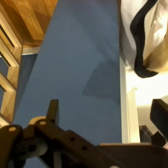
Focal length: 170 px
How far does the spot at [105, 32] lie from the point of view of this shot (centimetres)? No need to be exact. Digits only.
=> 27
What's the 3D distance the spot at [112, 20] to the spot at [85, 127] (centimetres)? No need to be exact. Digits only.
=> 19
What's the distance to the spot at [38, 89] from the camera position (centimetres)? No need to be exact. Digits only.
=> 22
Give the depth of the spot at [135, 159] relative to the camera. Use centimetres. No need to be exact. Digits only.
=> 9
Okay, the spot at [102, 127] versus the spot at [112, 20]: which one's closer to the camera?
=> spot at [102, 127]
